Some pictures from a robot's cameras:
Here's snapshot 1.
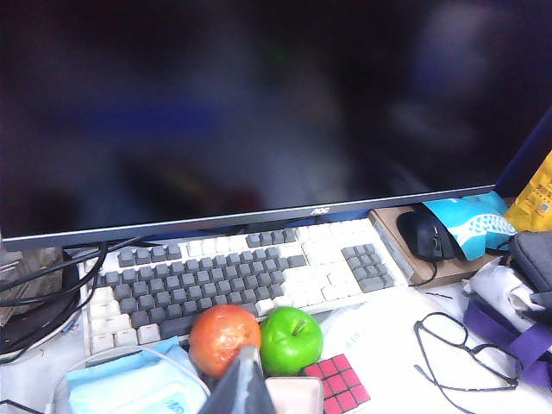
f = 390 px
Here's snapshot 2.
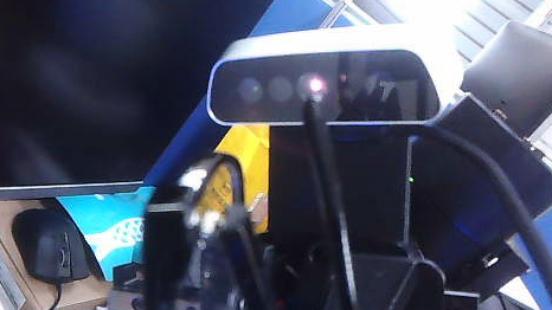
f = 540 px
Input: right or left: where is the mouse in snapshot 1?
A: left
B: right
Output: B
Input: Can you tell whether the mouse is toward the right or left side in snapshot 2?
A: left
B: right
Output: A
